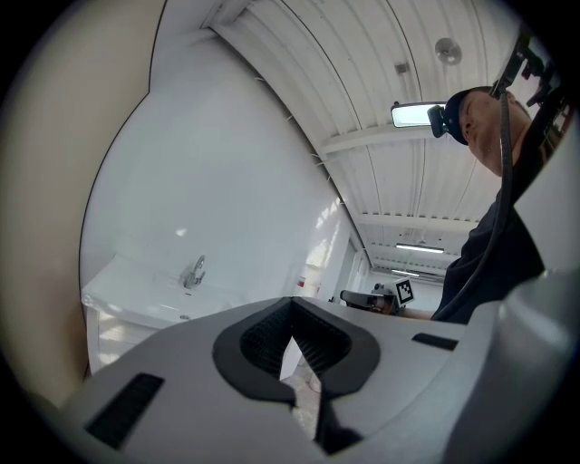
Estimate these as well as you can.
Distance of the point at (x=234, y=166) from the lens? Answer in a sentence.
Measured from the camera, the point at (x=234, y=166) is 104 centimeters away.
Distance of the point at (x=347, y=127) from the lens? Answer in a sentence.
Measured from the camera, the point at (x=347, y=127) is 140 centimeters away.
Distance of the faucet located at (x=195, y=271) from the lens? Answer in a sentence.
Measured from the camera, the faucet located at (x=195, y=271) is 82 centimeters away.
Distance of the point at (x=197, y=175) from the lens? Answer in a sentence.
Measured from the camera, the point at (x=197, y=175) is 83 centimeters away.
